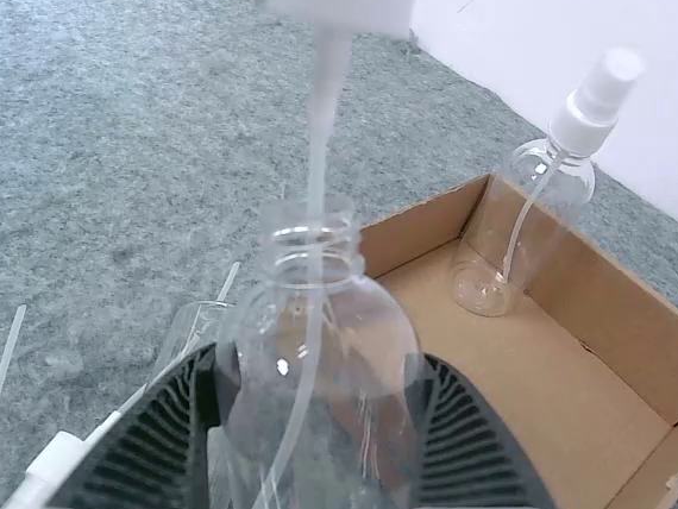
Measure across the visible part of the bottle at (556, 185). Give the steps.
Actual size ≈ 4.0 cm
Edges: (511, 154), (583, 205)
Size in pixels = √((583 − 511)² + (205 − 154)²) = 88 px
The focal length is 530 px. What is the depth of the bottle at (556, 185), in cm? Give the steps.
Depth = focal length × actual size / size in pixels = 530 × 4.0 / 88 = 24.1 cm
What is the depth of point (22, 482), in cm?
19.2
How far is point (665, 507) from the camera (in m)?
0.176
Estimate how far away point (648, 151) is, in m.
0.402
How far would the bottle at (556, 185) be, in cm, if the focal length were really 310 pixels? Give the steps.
Depth = focal length × actual size / size in pixels = 310 × 4.0 / 88 = 14.1 cm
